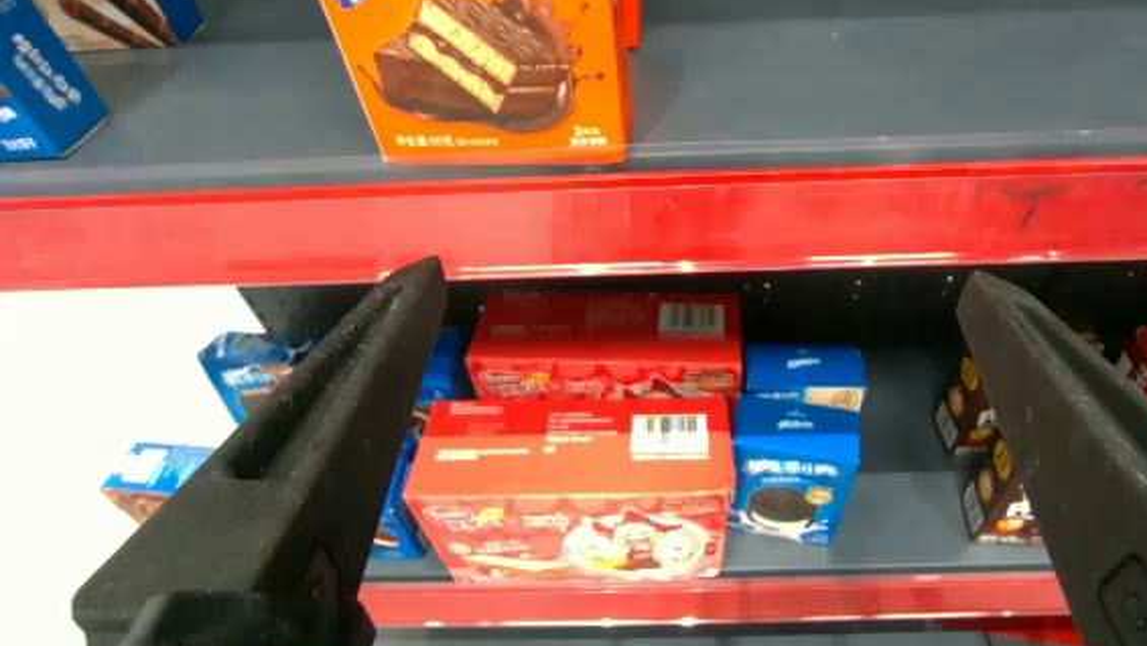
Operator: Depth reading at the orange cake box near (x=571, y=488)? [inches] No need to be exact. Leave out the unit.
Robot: 18
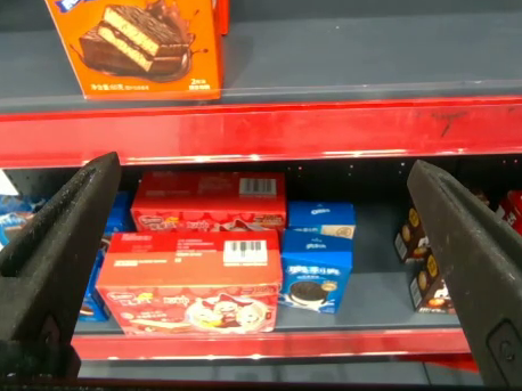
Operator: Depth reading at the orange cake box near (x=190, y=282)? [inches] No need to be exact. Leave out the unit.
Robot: 18
